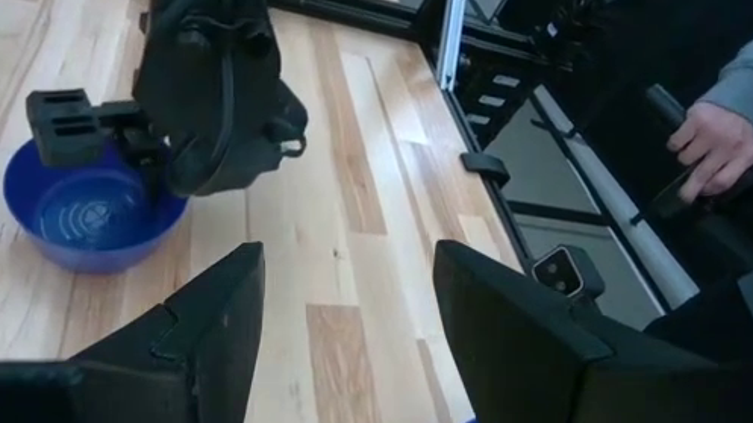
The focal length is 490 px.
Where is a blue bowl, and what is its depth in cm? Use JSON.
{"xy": [96, 223], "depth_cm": 37.2}
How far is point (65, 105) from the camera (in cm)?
29.8
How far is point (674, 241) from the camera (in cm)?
207.7
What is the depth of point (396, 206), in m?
0.495
